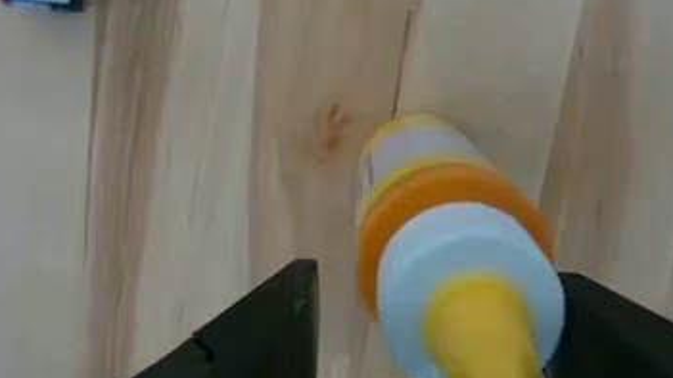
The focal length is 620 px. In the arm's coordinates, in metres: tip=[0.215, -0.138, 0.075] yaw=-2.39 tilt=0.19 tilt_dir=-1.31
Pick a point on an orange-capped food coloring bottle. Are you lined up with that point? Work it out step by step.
Orange-capped food coloring bottle: pixel (457, 275)
Going straight down, the gripper lands at: (436, 291)
Offset right in the picture ≈ -0.002 m
Offset up in the picture ≈ 0.011 m
Picture right, in the arm's axes = (cos(yaw), sin(yaw)) = (cos(-2.39), sin(-2.39)) = (-0.731, -0.683)
Picture up, in the arm's axes = (-sin(yaw), cos(yaw)) = (0.683, -0.731)
Move = offset right · picture right + offset up · picture up = -0.002 · (-0.731, -0.683) + 0.011 · (0.683, -0.731) = (0.009, -0.007) m
New position = tip + move = (0.215, -0.138) + (0.009, -0.007) = (0.224, -0.145) m
Distance to move = √(0.009² + (-0.007)²) = 0.011 m
Lined up (within 0.02 m)? 0.011 < 0.02, so yes
